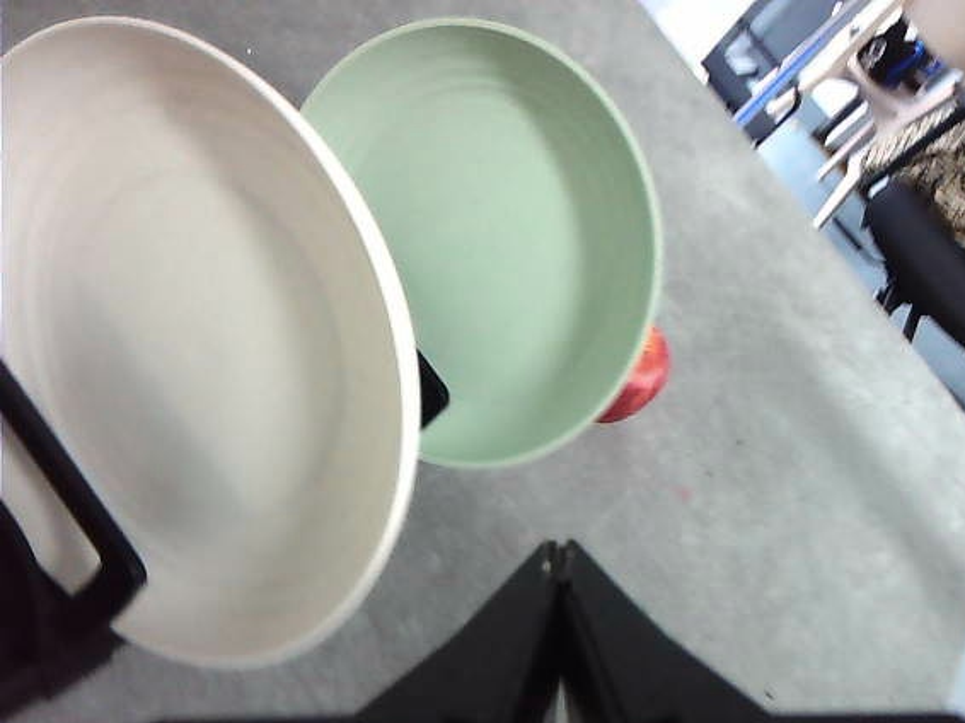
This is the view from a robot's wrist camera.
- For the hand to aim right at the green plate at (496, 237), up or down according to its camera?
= up
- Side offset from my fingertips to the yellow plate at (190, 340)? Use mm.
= left: 131
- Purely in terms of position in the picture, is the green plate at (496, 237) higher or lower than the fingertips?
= higher
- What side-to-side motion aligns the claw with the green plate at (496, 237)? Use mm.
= left: 29
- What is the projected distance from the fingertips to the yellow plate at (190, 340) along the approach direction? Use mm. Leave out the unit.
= 162
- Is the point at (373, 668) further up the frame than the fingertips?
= no
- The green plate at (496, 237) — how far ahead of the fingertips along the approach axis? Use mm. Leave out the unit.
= 258
